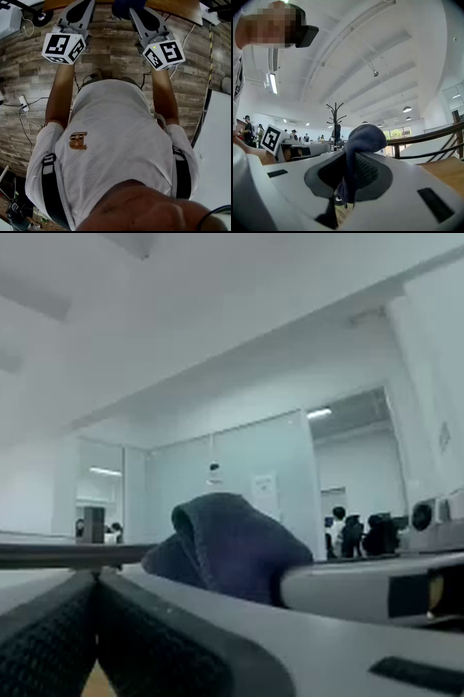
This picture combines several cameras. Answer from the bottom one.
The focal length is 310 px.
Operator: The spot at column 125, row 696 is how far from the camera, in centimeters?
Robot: 9.0 centimeters
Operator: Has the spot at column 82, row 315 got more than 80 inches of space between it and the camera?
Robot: Yes
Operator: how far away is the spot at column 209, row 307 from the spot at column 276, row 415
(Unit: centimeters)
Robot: 286.7 centimeters
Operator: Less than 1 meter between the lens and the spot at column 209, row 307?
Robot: No
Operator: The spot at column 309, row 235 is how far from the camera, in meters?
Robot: 2.376 meters
